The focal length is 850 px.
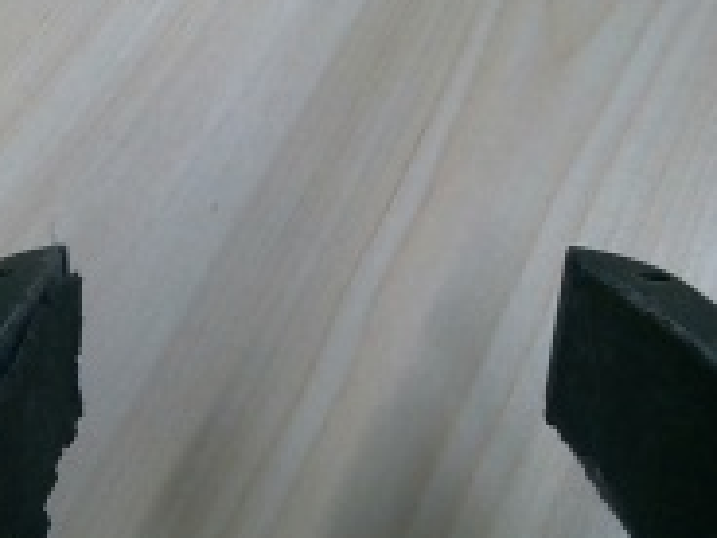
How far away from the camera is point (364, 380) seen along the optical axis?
139 millimetres

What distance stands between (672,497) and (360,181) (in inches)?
3.24

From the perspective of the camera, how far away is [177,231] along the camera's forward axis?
5.73 inches

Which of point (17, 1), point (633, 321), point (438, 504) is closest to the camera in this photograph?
point (633, 321)

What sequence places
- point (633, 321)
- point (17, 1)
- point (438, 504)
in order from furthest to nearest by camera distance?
1. point (17, 1)
2. point (438, 504)
3. point (633, 321)

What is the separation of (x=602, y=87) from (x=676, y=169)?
2.0cm

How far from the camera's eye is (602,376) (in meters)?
0.094

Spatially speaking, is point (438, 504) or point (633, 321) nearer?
point (633, 321)

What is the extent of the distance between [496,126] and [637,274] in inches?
2.63

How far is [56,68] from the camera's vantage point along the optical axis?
156mm

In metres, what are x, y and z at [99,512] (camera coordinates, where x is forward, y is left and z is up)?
(0.128, 0.040, -0.038)

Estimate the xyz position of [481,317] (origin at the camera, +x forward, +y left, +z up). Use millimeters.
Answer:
(144, -20, -8)

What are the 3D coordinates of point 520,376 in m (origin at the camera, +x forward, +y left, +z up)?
(0.140, -0.025, -0.017)

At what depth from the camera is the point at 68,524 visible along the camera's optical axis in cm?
12.7

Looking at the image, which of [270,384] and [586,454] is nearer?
[586,454]

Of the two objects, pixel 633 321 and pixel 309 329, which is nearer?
pixel 633 321

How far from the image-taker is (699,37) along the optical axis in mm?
166

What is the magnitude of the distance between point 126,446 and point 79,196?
0.150 feet

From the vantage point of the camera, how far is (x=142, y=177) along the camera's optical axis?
0.149 m

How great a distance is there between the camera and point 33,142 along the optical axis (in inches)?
5.91

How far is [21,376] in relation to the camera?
7.5 cm
